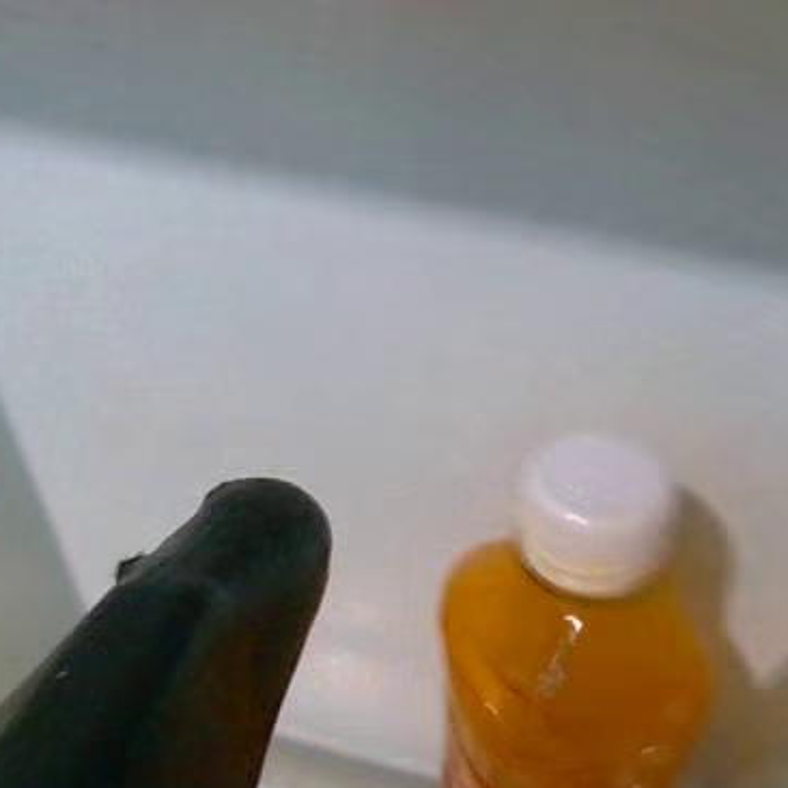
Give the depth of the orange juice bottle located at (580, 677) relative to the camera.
Around 17.0 centimetres.
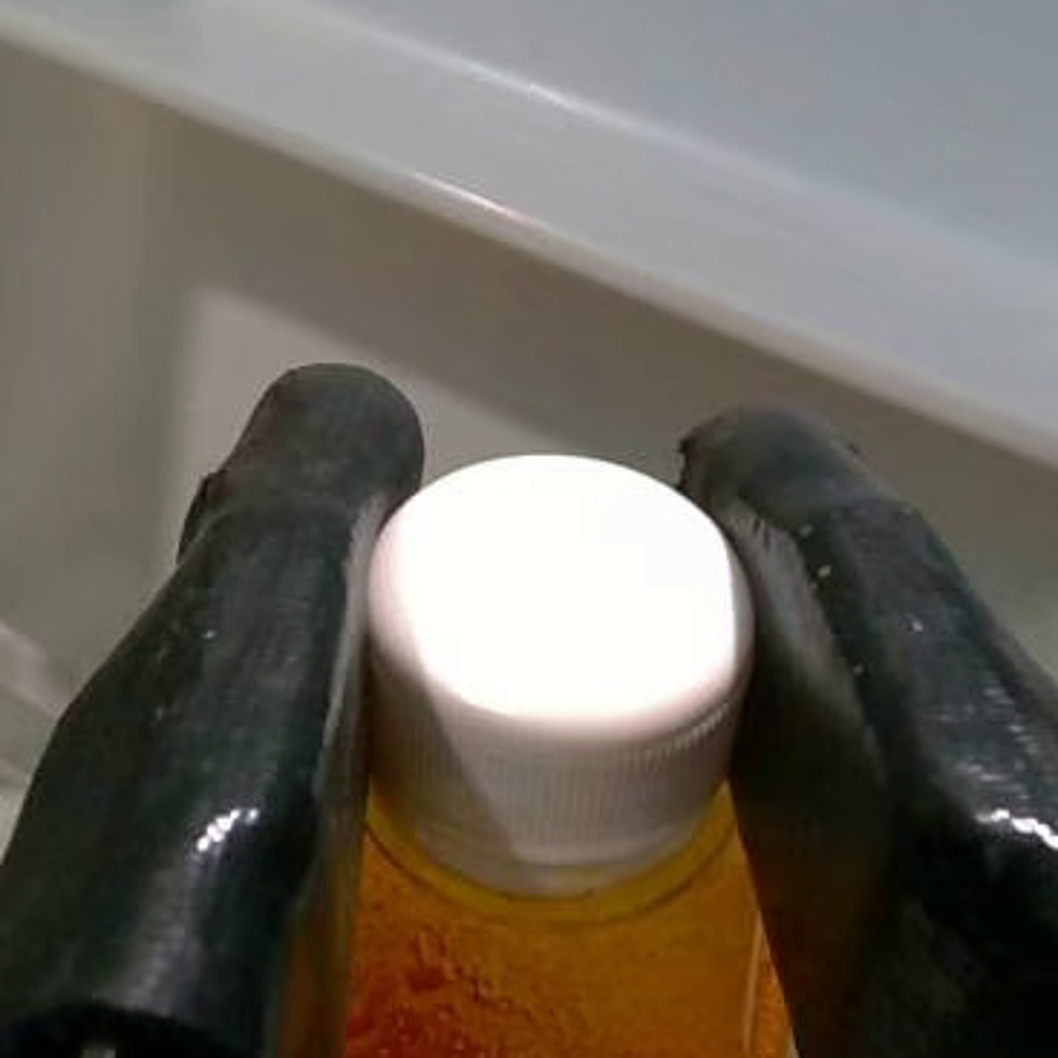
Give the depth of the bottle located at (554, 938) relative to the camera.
Around 8.0 centimetres.
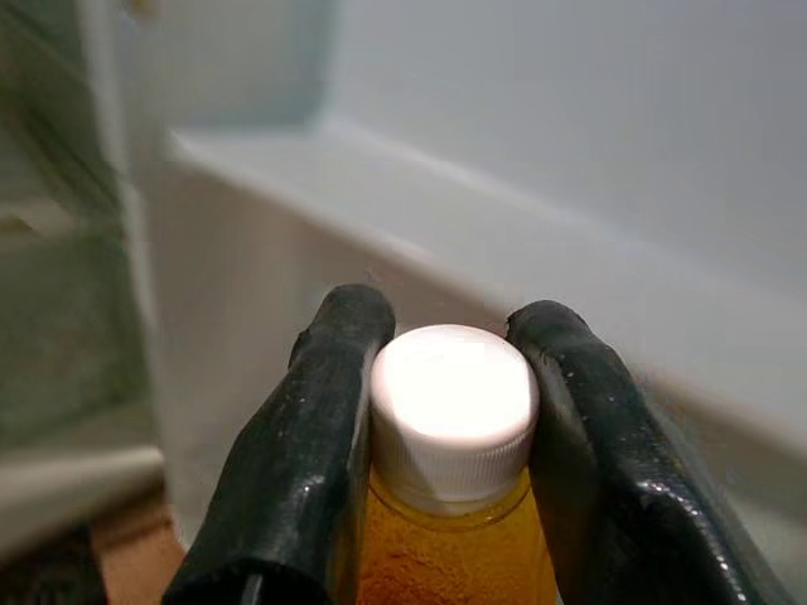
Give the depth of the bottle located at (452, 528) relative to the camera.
Around 7.9 centimetres.
